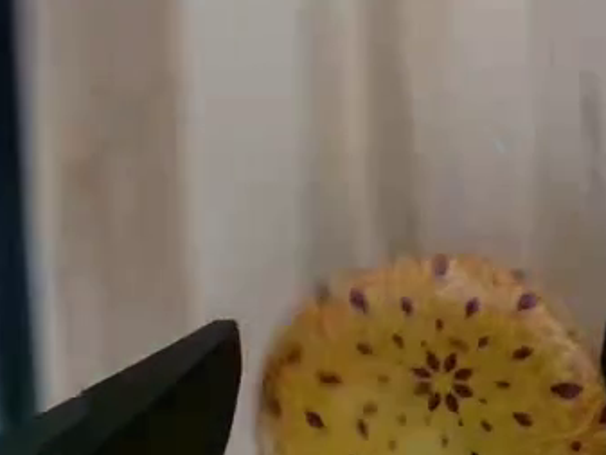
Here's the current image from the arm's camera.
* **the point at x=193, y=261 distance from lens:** 158 millimetres
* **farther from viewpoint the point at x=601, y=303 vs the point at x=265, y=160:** The point at x=265, y=160
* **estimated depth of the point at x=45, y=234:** 180 millimetres
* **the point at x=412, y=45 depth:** 136 millimetres
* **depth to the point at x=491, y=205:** 125 millimetres
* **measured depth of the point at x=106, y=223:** 171 millimetres
